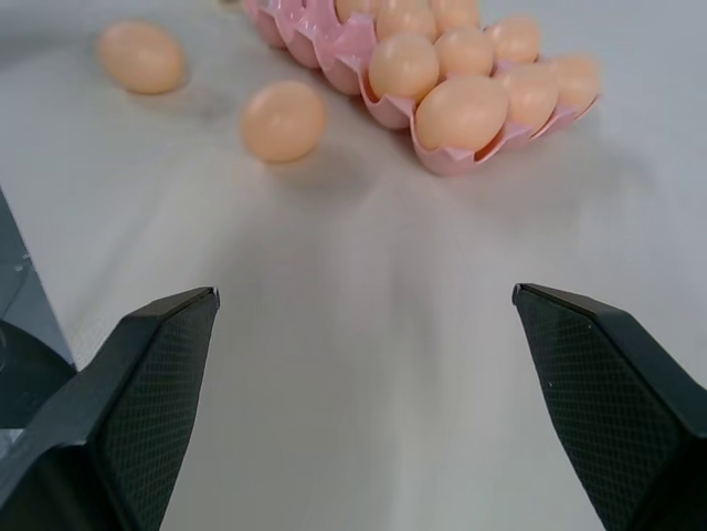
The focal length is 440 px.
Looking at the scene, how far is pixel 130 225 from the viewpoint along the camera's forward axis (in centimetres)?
20.8

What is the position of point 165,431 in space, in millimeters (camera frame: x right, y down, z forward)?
(-29, 27, 70)

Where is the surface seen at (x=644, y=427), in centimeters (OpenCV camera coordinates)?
(4.2, 2.3, 6.1)

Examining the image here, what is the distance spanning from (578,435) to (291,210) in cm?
17.1

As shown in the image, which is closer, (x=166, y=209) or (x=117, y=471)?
(x=117, y=471)

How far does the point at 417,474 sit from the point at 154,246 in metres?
0.147

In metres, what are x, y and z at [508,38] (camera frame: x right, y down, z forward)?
(0.105, -0.147, 0.281)

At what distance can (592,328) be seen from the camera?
7.3cm

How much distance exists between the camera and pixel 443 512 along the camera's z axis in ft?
0.445

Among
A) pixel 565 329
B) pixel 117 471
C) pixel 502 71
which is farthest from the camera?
pixel 502 71

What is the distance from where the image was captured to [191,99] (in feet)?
0.926

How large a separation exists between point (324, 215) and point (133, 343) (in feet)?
0.524

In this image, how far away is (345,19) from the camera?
30.3 cm

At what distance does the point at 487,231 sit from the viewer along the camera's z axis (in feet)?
0.740

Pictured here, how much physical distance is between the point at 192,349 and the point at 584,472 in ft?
0.246

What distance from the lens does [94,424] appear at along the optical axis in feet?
0.179

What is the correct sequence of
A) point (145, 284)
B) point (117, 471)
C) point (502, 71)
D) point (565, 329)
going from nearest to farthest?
point (117, 471) < point (565, 329) < point (145, 284) < point (502, 71)

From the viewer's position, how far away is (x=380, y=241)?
0.212m

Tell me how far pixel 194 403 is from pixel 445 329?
11.9 centimetres

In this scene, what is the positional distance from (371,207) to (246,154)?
0.080m

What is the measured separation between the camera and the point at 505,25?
285 mm

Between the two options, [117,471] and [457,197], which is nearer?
[117,471]

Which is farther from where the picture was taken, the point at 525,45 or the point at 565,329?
the point at 525,45
